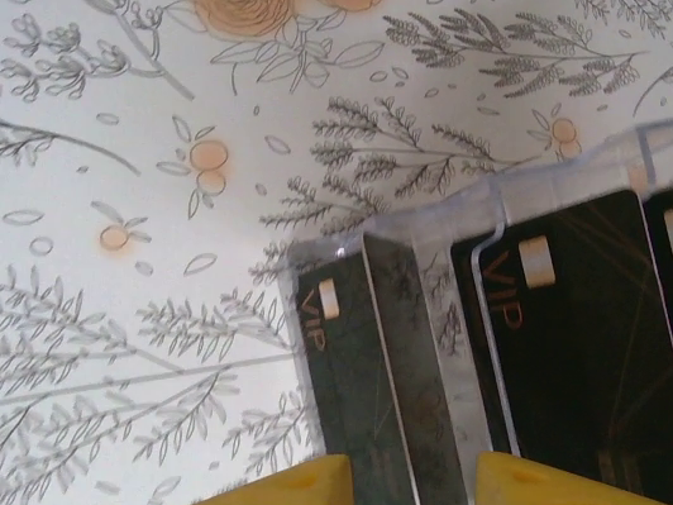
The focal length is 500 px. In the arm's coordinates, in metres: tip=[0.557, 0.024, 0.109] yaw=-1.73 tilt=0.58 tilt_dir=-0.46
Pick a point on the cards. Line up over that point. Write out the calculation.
Cards: pixel (569, 352)
Going straight down, the gripper lands at: (380, 434)
Offset right in the picture ≈ 0.041 m
Offset up in the picture ≈ 0.022 m
Picture right, in the arm's axes = (cos(yaw), sin(yaw)) = (cos(-1.73), sin(-1.73)) = (-0.159, -0.987)
Picture up, in the arm's axes = (-sin(yaw), cos(yaw)) = (0.987, -0.159)
Move = offset right × picture right + offset up × picture up = 0.041 × (-0.159, -0.987) + 0.022 × (0.987, -0.159) = (0.015, -0.044) m
New position = tip + move = (0.557, 0.024) + (0.015, -0.044) = (0.572, -0.020) m
Distance to move = √(0.015² + (-0.044)²) = 0.046 m
Lined up before the move (within 0.02 m)? 0.046 ≥ 0.02, so no
